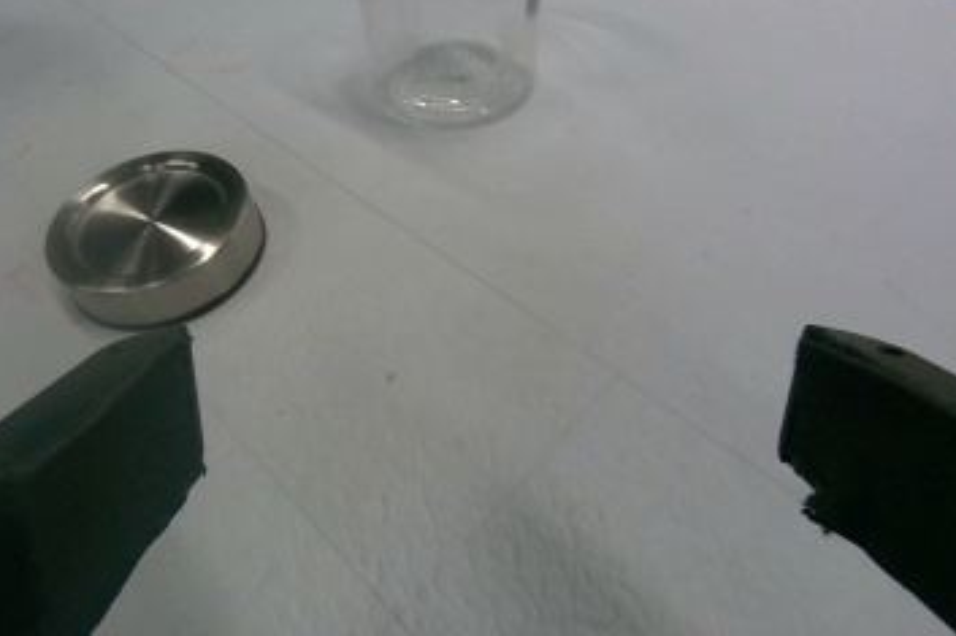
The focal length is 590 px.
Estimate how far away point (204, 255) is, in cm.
19.3
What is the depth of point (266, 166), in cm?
25.0
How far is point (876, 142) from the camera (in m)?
0.234
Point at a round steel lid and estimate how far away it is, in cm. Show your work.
Location: (155, 239)
Opposite edges: (66, 286), (247, 195)
Apparent size = √((247 − 66)² + (286 − 195)²) = 203 px
True size ≈ 6.5 cm
Depth = focal length × true size / apparent size = 590 × 6.5 / 203 = 18.9 cm
